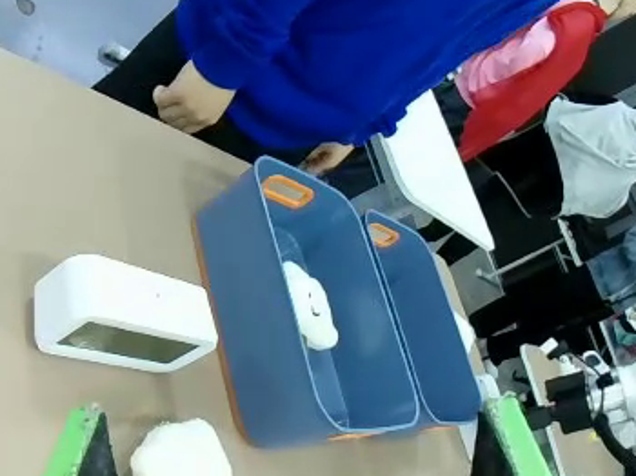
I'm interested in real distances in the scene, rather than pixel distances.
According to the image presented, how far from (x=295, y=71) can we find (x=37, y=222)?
16.23 inches

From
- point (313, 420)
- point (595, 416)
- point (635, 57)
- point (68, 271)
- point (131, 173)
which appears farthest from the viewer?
point (635, 57)

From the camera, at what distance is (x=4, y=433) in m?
0.38

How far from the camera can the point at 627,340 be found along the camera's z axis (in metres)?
3.98

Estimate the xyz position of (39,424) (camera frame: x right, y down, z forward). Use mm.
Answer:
(-188, 126, 407)

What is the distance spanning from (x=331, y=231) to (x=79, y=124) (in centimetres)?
32.9

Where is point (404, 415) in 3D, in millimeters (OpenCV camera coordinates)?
(93, 188, 681)

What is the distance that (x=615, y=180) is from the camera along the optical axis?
12.086 ft

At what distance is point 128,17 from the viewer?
7.092 ft

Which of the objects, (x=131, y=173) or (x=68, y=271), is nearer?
(x=68, y=271)

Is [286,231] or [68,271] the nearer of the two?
[68,271]

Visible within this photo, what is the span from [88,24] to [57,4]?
0.13m

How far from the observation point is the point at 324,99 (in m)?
0.83

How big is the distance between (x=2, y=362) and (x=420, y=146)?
4.739 ft

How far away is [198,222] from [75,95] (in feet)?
0.57

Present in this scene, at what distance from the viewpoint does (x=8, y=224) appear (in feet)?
1.50

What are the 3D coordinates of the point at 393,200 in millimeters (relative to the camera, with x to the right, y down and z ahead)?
(175, -86, 1520)

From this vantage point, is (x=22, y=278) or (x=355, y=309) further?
(x=355, y=309)

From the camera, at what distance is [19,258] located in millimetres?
454

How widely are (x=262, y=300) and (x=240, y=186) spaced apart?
0.12m

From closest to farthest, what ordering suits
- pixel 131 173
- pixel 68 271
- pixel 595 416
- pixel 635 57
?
1. pixel 68 271
2. pixel 131 173
3. pixel 595 416
4. pixel 635 57

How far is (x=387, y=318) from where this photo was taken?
72.1 centimetres

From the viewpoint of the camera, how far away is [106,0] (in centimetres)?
209.0
